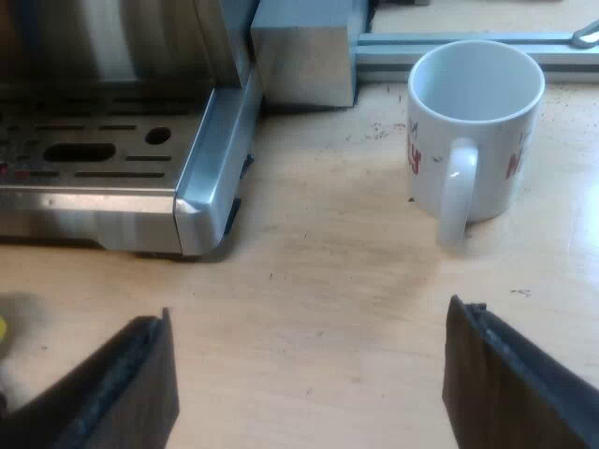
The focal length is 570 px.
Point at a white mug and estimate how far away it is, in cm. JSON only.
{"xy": [477, 112], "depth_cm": 41.7}
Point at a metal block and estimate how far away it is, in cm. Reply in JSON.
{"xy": [303, 51], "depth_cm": 46.0}
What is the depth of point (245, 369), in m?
0.36
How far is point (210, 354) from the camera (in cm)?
36.9
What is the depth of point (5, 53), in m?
0.46
